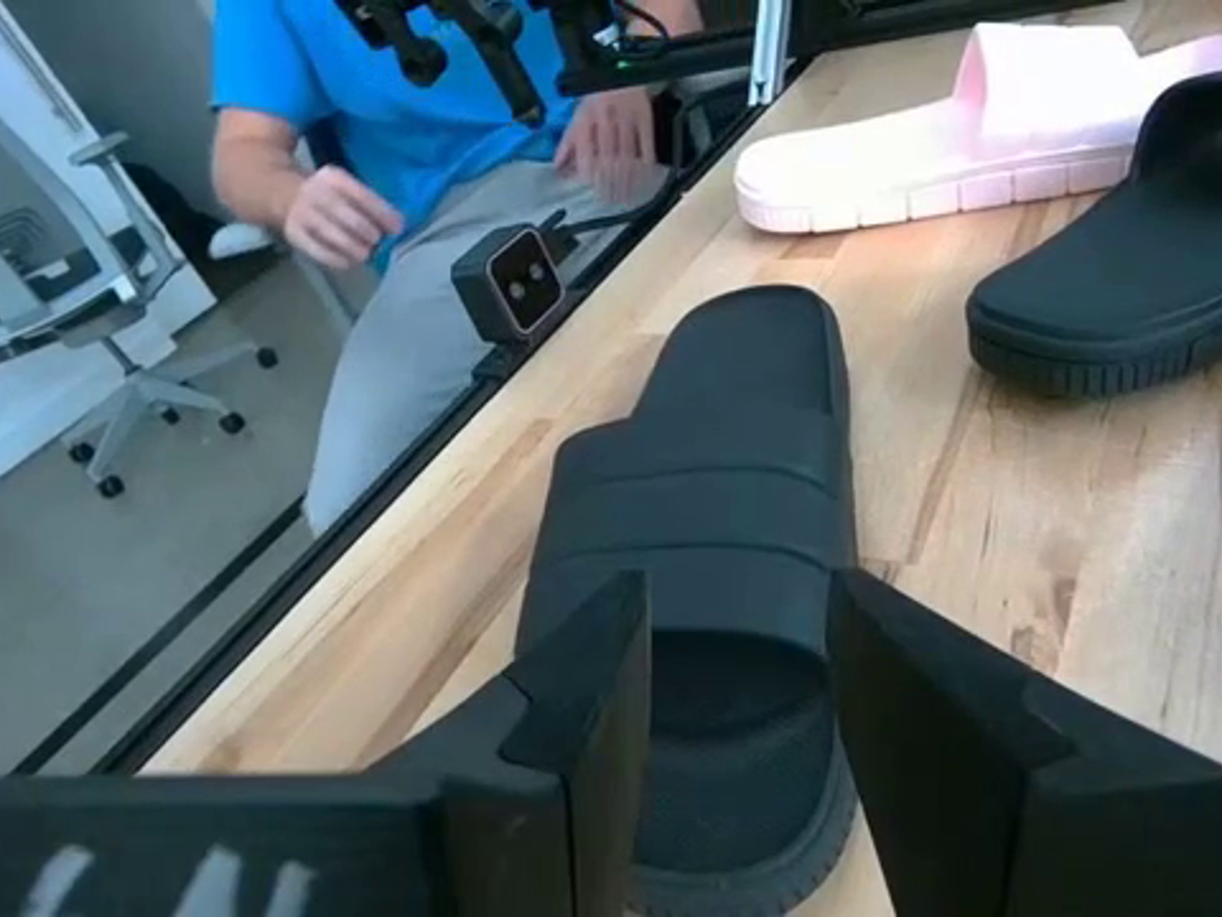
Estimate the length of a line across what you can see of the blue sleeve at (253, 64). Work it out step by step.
True size ≈ 10.0 cm
Opposite edges: (215, 64), (309, 64)
Size in pixels = 309 - 215 = 94 px
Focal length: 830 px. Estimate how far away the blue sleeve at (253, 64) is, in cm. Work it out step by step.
Distance = focal length * true size / size in pixels = 830 * 10.0 / 94 = 88.3 cm
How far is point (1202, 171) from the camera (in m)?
0.32
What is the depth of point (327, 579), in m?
0.33
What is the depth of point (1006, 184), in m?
0.39
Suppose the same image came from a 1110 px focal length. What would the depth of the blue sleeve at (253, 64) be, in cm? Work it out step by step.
Distance = focal length * true size / size in pixels = 1110 * 10.0 / 94 = 118.1 cm
